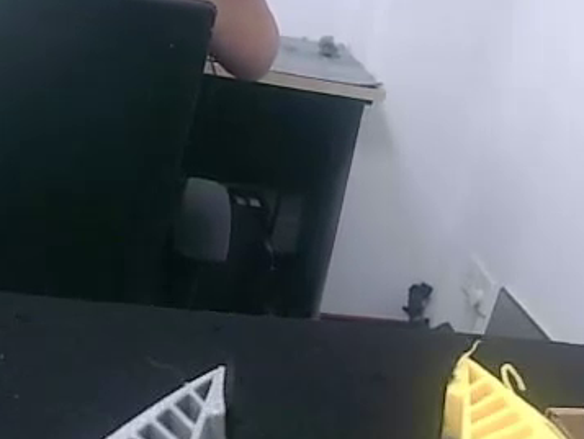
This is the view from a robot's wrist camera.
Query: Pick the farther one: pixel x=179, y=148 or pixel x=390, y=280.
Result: pixel x=390, y=280
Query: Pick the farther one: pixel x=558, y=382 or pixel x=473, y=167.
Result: pixel x=473, y=167
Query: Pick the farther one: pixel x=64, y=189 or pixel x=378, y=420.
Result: pixel x=64, y=189
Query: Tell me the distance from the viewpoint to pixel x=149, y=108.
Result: 71.1 cm
